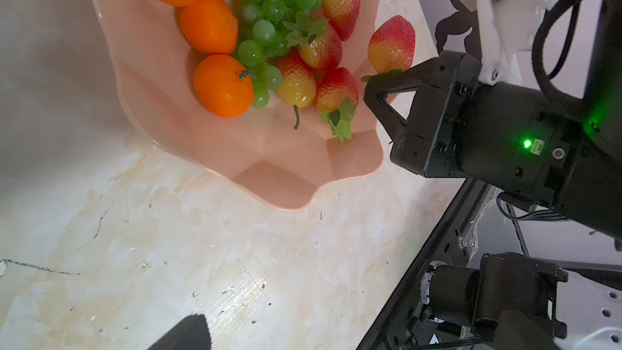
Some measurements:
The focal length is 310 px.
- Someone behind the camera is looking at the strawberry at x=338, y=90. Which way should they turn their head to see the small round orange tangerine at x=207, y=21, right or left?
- left
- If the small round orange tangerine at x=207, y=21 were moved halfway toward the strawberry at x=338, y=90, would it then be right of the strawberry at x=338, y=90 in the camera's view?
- no
